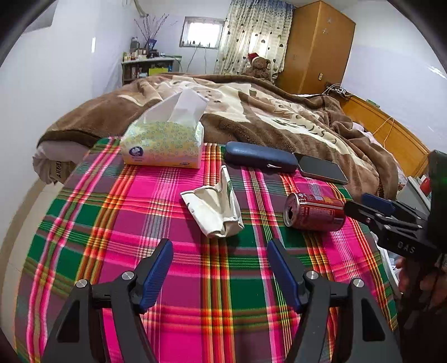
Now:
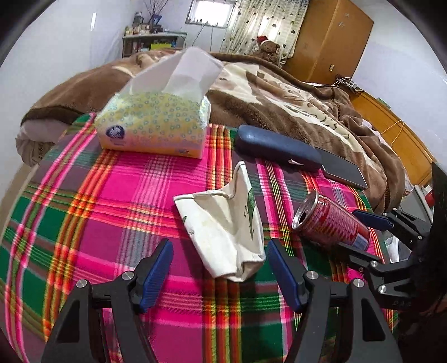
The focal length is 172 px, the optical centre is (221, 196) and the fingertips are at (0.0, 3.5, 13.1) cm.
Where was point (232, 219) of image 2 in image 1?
[220, 205]
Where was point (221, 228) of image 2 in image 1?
[212, 210]
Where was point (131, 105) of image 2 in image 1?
[146, 131]
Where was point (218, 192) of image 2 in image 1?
[209, 187]
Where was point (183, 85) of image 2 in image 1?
[182, 116]
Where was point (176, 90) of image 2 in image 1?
[178, 120]
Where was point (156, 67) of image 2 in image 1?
[162, 104]
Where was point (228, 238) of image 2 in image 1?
[217, 215]
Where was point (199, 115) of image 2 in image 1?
[195, 137]
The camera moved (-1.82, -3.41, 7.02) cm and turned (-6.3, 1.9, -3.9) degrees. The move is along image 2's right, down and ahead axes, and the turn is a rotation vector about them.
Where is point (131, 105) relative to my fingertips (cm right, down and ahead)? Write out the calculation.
In image 1: (146, 131)
Lens distortion: too large to triangulate
Estimated depth ~ 15.5 cm
Right of the camera ~ -10.2 cm
Down from the camera ~ -10.3 cm
Offset = (right, down, depth) - fingertips = (-10.2, -10.3, 15.5) - (0.0, 3.5, 13.1) = (-10.2, -13.8, 2.4) cm
Between the fingers? no
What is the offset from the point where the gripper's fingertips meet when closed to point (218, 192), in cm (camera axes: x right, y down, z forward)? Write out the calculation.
In image 1: (209, 187)
Lens distortion: small
Corrected for the turn = (209, 187) rotated by (6.3, -1.9, 3.9) degrees = (204, 167)
Shift in y = 167 - 192 = -25 px
Pixels from centre = 167 - 196 = -29 px
Depth = (focal length * move down - pixels from centre * move ahead) / shift = (172 * (-3.41) - (-29) * 7.02) / (-25) = (-586.52 - (-203.58)) / (-25) = -382.94 / (-25) = 15.3 cm
Right of the camera = (x - centre x) * depth / focal length = (218 - 221) * 15.3 / 172 = -0.3 cm
Down from the camera = (y - centre y) * depth / focal length = (192 - 196) * 15.3 / 172 = -0.4 cm
Offset = (right, down, depth) - fingertips = (-0.3, -0.4, 15.3) - (0.0, 3.5, 13.1) = (-0.3, -3.9, 2.2) cm
Between the fingers? no
